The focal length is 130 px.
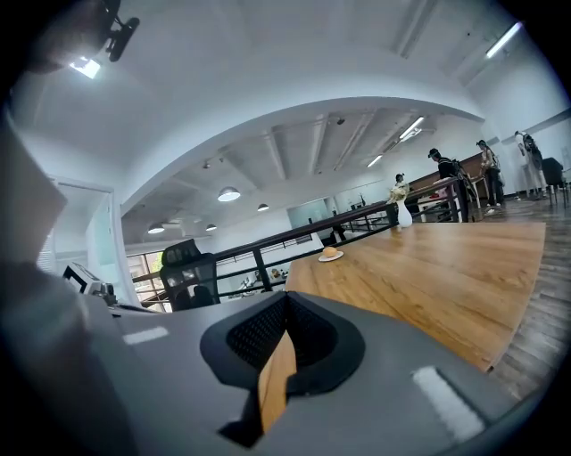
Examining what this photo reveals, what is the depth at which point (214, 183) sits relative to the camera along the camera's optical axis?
449.4 centimetres

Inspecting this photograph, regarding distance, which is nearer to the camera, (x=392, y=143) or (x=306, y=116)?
(x=306, y=116)

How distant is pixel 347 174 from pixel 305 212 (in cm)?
304.1

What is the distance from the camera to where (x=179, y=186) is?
3684mm

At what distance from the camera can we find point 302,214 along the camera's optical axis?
7.218 m

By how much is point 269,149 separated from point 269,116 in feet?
10.737

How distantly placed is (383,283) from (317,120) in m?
4.029

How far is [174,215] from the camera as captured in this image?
4.612 meters

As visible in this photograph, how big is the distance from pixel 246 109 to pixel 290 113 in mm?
454

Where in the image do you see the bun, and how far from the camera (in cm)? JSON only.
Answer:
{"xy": [330, 253], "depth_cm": 77.6}

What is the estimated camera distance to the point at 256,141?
135.93 inches

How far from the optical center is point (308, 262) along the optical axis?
851mm

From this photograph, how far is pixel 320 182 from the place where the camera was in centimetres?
675.0

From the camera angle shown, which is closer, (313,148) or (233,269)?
(313,148)

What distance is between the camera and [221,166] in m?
3.783

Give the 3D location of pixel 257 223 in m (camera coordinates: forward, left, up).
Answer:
(6.858, 1.559, 0.104)

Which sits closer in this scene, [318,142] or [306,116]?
[306,116]

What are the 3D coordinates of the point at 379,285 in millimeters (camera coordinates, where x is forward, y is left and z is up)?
(345, -281, -182)
